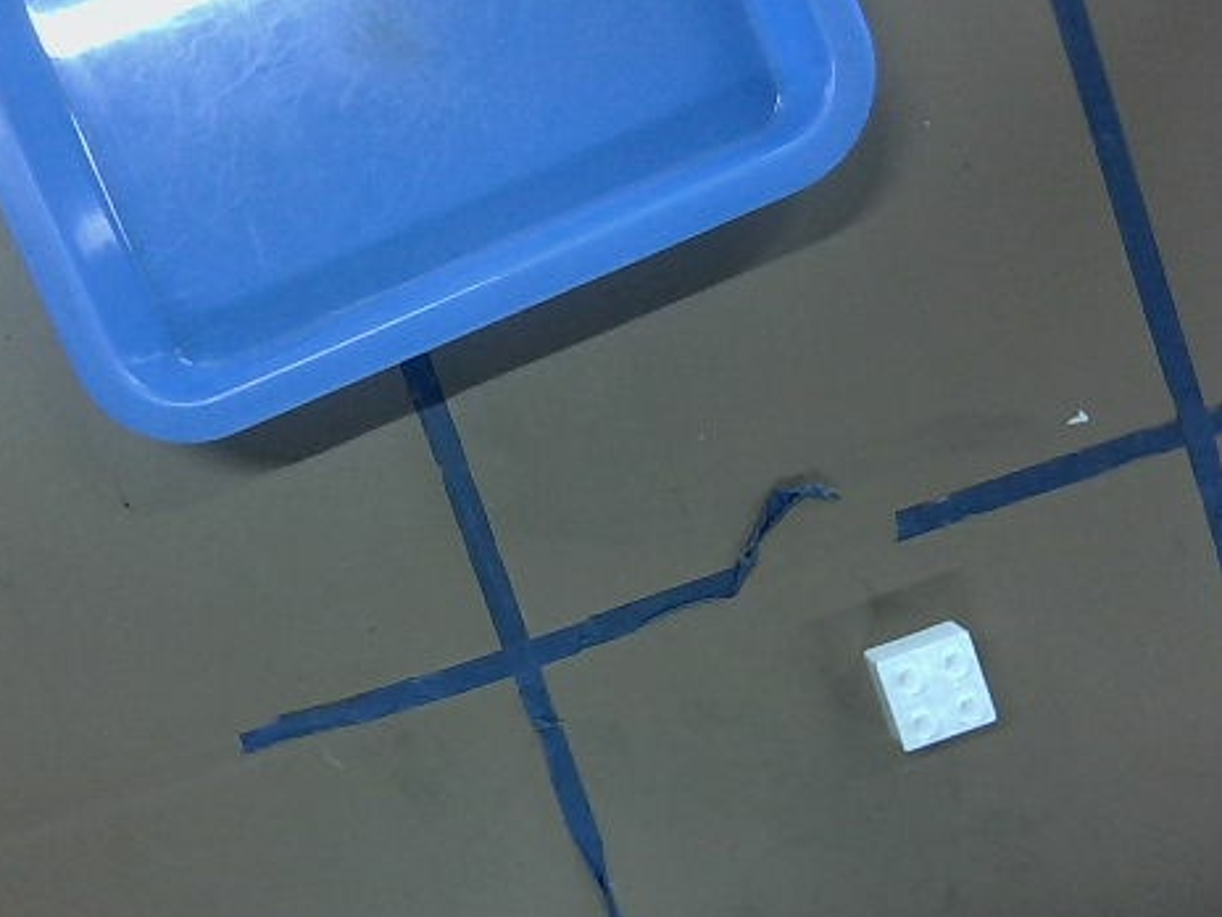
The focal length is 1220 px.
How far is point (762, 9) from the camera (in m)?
0.384
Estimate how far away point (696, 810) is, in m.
0.411
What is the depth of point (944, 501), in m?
0.402
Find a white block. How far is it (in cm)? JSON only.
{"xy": [925, 675], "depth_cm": 40.5}
